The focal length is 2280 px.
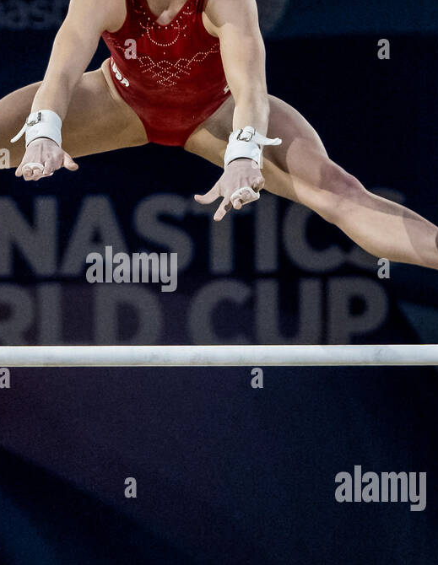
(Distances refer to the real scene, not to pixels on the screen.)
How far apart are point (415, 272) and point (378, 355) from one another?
1017mm

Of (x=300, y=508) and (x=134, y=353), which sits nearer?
(x=134, y=353)

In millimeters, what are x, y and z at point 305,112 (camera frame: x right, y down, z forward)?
(225, -446, 5995)

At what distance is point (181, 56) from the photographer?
579 centimetres

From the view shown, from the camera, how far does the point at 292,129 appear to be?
5731 millimetres

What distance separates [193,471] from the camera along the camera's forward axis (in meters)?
6.01

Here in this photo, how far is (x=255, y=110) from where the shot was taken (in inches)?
211

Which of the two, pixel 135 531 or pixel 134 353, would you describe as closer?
pixel 134 353

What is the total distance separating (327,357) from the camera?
199 inches

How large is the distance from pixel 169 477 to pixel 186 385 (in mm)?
249

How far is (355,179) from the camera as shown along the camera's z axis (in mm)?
5771

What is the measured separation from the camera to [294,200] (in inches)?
234

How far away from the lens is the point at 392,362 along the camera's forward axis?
5048 mm

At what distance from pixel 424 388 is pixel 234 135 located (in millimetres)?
1241

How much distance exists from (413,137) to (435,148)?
0.07 m

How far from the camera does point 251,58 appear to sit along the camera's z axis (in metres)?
5.54

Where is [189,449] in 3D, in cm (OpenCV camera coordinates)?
(-8, 44, 602)

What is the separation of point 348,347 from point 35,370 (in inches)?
52.7

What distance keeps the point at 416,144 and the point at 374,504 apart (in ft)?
3.12

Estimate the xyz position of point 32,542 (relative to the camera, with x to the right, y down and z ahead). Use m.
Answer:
(-0.49, 0.69, 6.01)
